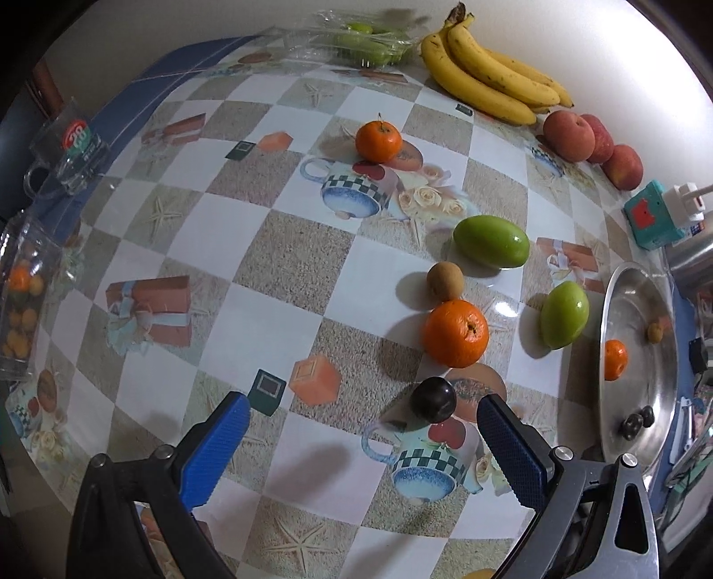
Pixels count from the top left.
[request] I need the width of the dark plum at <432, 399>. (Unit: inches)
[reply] Approx. 1.1 in
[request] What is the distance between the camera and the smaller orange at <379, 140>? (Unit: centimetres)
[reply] Approx. 17.8 cm
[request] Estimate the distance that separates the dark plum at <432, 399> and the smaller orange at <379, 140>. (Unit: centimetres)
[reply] Approx. 18.4 cm
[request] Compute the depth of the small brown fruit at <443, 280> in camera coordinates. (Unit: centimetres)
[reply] Approx. 16.0 cm
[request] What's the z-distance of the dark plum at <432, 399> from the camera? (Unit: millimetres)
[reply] Approx. 145 mm
